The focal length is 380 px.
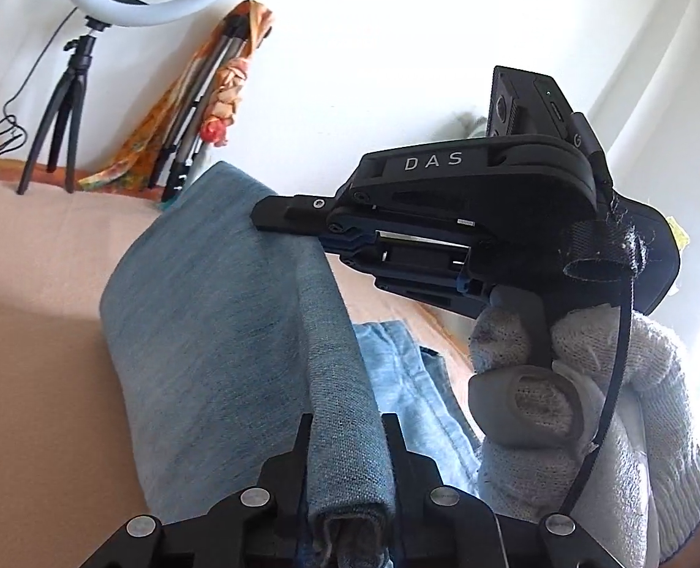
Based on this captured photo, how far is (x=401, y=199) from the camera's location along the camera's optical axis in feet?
0.418

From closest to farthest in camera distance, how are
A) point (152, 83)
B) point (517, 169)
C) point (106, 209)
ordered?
1. point (517, 169)
2. point (106, 209)
3. point (152, 83)

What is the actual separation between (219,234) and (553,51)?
1093 millimetres

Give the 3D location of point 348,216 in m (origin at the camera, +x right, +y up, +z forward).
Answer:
(0.000, 0.025, 0.139)

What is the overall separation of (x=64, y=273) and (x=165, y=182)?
0.285 meters

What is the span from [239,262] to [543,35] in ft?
3.443

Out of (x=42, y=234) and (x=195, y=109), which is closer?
(x=42, y=234)

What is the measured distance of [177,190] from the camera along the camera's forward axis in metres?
0.521

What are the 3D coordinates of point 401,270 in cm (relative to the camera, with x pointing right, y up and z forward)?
(2.0, 0.6, 14.8)

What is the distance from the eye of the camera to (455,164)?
0.116 m

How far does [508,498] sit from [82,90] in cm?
60.6

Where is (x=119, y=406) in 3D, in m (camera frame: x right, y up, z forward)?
(-0.172, -0.086, 0.231)

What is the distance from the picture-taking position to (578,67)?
2.854 ft

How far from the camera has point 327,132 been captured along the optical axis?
0.716 metres

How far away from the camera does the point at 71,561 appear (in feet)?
0.410

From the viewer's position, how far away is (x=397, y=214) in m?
0.136

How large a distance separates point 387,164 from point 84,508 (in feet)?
0.822

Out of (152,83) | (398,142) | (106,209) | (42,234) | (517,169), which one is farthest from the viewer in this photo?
(398,142)

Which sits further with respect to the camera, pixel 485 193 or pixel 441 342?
pixel 441 342

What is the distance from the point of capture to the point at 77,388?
0.217 m

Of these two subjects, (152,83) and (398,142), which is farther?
(398,142)

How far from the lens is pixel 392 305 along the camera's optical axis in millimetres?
663

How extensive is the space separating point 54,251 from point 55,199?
0.407 ft
